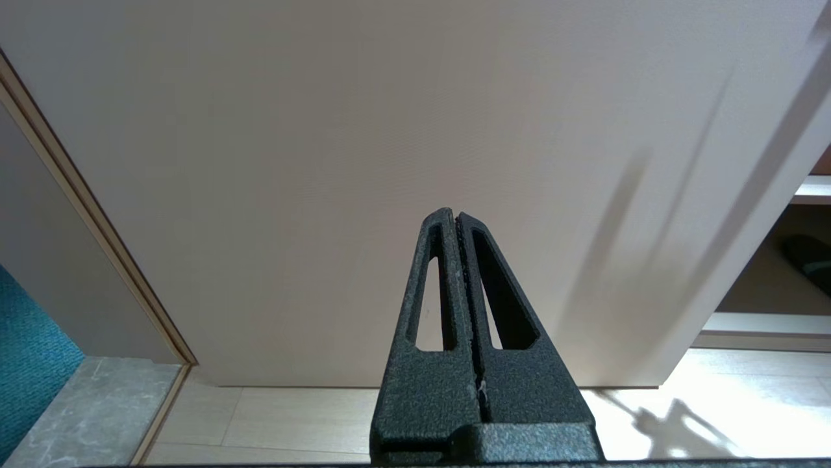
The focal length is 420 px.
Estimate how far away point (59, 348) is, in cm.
112.1
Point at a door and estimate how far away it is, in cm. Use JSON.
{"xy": [324, 163], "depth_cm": 54.7}
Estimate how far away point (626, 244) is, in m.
0.610
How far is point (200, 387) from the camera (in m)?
0.934
